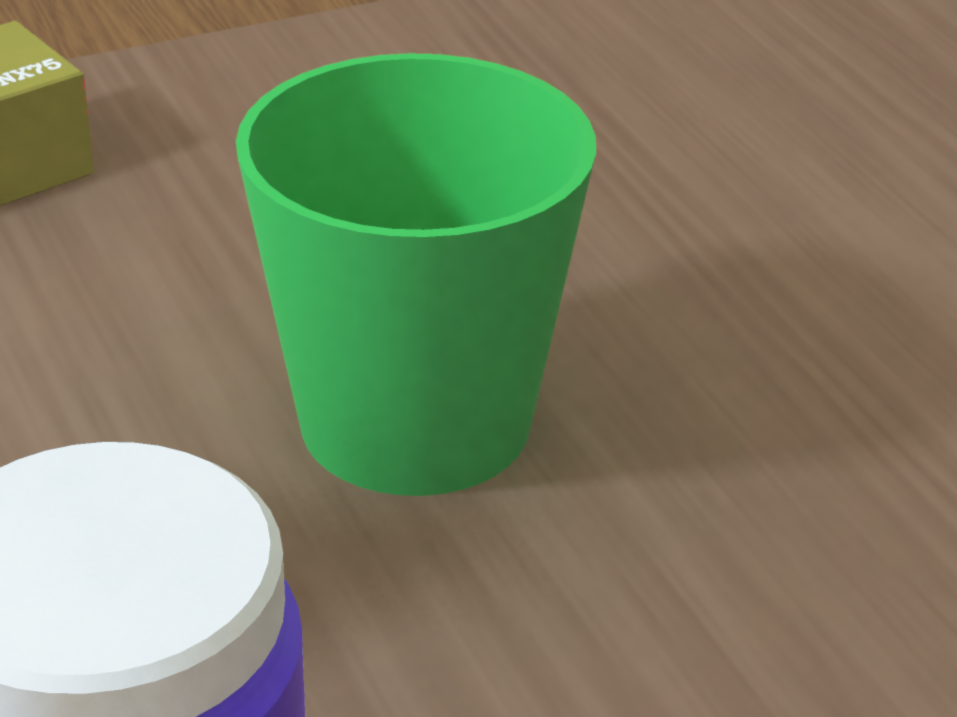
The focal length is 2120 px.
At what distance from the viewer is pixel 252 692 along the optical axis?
34.8 cm

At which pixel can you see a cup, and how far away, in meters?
[412, 308], 0.498 meters

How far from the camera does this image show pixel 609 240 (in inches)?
25.37

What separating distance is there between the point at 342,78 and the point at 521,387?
93 mm

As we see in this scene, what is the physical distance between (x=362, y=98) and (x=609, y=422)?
109mm

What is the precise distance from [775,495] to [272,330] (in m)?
0.15

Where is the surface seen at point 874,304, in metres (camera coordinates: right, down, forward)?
(0.116, -0.016, 0.620)

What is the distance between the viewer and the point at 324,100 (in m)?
0.55

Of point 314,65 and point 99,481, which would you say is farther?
point 314,65

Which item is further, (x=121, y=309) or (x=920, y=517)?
(x=121, y=309)

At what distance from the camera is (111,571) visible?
345 millimetres

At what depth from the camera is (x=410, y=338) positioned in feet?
1.66

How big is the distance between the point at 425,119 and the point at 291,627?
0.740ft

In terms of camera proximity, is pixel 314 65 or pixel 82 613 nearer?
pixel 82 613

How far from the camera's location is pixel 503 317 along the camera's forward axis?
1.671 feet

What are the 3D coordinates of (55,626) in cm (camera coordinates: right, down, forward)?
(-6.7, 4.2, 33.5)

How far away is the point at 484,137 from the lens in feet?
1.83

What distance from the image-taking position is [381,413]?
0.53 m
